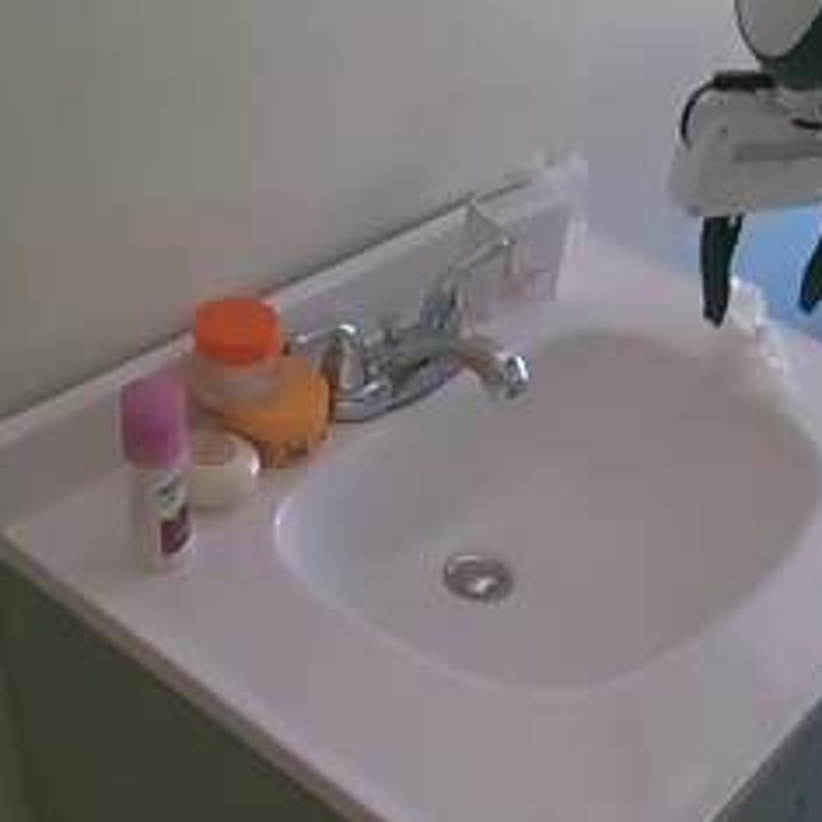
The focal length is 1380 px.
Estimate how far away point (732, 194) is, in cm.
98.3
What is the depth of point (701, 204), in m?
0.98
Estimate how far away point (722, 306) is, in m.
1.05
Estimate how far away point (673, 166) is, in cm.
97.9
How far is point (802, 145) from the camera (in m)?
0.98
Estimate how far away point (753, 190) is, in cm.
98.9
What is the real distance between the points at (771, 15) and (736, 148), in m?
0.16
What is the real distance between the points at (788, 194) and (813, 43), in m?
0.21
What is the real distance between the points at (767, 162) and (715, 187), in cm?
4.3
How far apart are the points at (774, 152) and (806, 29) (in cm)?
19.0
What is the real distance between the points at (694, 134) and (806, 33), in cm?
17.0
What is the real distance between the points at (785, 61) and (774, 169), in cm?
17.7
